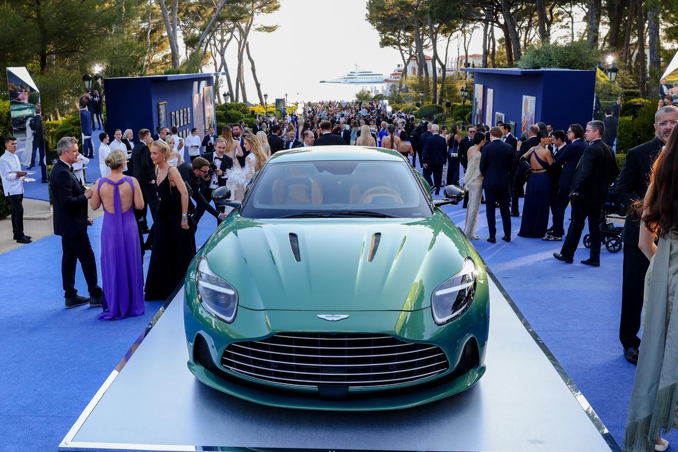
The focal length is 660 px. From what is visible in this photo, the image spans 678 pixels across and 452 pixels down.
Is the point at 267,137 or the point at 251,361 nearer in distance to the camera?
the point at 251,361

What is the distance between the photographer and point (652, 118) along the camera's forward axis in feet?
59.5

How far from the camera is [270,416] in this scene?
14.2 feet

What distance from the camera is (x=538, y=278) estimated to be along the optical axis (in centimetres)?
790

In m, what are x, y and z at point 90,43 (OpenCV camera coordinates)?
(-8.58, -6.31, 22.75)

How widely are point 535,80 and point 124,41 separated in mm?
16611

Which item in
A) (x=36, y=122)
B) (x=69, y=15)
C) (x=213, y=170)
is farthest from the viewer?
(x=69, y=15)

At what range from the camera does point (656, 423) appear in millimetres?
3672

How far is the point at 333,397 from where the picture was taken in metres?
3.93

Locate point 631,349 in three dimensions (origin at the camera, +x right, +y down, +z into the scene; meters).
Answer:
(2.32, 0.98, 5.32)

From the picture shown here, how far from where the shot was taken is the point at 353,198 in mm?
5576

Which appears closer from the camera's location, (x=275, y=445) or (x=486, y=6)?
(x=275, y=445)

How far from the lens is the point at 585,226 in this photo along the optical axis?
11945mm

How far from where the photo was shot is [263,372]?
400 centimetres

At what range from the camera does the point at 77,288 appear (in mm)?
7642

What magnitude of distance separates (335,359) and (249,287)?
0.71 metres

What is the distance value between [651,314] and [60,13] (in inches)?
878

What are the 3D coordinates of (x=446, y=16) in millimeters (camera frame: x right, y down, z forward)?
(6028, -11774, 37077)

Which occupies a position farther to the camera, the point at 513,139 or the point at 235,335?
the point at 513,139

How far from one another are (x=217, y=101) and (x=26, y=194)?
45.7 meters

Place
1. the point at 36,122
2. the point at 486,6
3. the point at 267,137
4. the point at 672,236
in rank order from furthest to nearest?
the point at 486,6, the point at 267,137, the point at 36,122, the point at 672,236

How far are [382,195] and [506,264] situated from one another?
12.0 feet

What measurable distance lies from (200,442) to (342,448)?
85 cm
